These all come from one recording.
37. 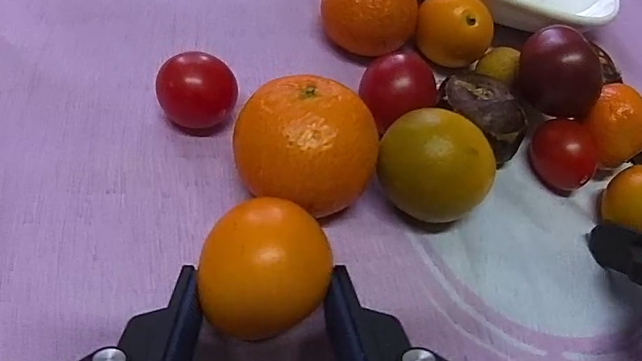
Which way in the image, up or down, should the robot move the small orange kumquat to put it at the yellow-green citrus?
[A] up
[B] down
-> A
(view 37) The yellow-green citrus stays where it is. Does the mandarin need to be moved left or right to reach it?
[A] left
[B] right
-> B
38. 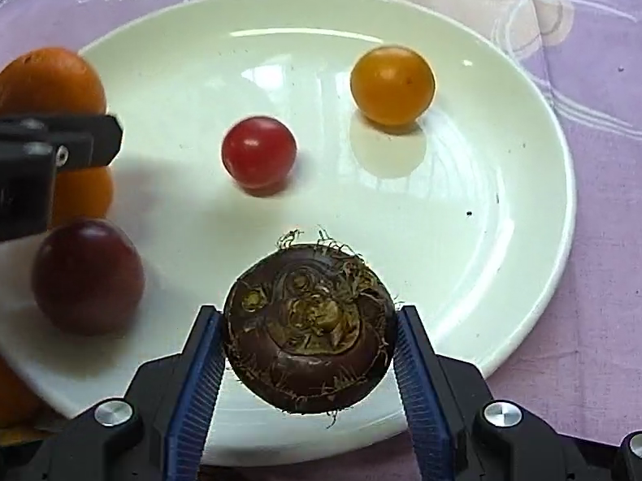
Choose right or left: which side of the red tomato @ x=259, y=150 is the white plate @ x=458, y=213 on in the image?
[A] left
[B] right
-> B
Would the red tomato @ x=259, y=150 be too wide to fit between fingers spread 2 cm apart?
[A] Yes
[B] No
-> A
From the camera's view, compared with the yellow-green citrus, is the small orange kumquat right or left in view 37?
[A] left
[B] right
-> A
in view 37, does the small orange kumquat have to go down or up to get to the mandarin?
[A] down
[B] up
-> B
